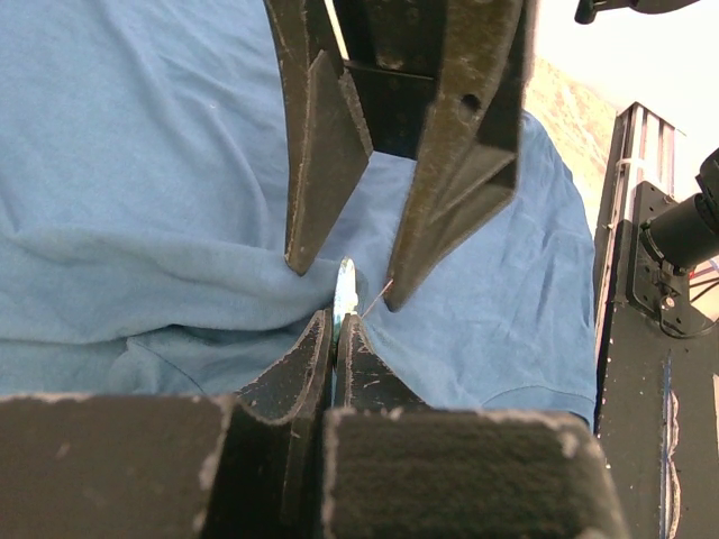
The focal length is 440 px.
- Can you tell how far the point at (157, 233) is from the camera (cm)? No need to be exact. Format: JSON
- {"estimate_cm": 27}
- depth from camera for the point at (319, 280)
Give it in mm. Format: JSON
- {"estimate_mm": 268}
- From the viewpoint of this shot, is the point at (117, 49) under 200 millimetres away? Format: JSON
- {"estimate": false}
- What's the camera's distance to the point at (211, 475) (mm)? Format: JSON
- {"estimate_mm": 34}
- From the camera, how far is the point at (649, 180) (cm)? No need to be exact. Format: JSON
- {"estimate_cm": 55}
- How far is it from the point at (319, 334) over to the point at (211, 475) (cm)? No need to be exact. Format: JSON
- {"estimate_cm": 9}
